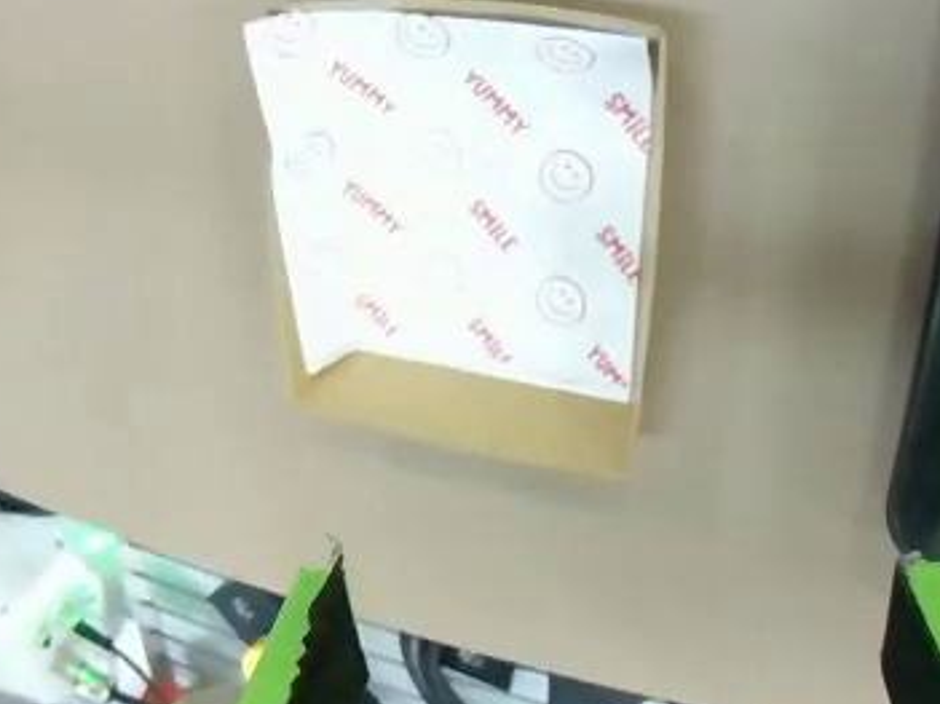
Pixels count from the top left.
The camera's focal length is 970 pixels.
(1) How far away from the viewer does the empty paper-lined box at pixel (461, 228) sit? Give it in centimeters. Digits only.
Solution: 33
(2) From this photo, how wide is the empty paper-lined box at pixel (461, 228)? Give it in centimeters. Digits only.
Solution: 13
